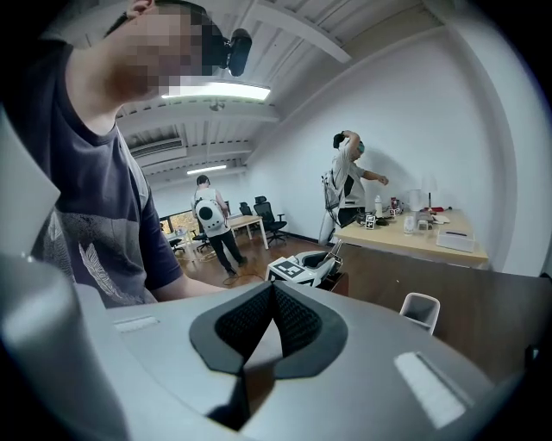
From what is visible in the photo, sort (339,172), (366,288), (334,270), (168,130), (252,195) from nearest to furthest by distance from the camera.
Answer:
(334,270), (366,288), (339,172), (168,130), (252,195)

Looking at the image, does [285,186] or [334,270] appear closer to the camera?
[334,270]

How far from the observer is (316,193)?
6.976 feet

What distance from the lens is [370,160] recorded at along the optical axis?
1.28 metres

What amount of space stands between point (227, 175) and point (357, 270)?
181.09 inches

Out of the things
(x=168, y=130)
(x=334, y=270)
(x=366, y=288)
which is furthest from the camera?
(x=168, y=130)

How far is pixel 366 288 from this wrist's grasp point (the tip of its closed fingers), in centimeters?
50.1

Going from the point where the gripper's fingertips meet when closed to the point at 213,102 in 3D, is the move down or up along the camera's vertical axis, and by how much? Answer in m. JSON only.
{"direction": "up", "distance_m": 1.447}

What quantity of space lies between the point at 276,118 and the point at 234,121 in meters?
0.90

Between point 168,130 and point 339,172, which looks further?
point 168,130

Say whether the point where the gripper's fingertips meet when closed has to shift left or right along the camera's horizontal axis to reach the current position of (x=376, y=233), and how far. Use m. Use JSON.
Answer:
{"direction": "right", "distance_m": 0.709}

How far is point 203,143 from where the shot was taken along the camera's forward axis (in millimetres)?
2802

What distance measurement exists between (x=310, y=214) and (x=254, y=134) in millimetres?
2522

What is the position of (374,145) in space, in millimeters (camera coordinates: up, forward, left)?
(838, 1179, -1148)

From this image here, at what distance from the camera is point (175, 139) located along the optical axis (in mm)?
1909

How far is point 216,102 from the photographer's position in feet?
3.89

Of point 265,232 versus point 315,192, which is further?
point 265,232

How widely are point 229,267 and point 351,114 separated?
2.79m

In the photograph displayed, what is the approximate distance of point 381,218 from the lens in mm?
911

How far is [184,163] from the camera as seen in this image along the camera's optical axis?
3457 mm

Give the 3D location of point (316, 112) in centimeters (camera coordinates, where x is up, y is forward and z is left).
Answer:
(160.6, 160.5, -62.6)

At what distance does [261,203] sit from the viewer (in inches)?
113.93

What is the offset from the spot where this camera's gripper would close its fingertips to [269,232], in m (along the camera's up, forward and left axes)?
(-0.325, 3.173, 0.148)

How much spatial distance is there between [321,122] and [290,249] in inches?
85.53

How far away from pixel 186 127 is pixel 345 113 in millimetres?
2786

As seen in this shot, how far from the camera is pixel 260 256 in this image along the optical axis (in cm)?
232.7

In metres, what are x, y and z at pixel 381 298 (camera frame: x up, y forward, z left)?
(-0.272, 0.326, -0.358)
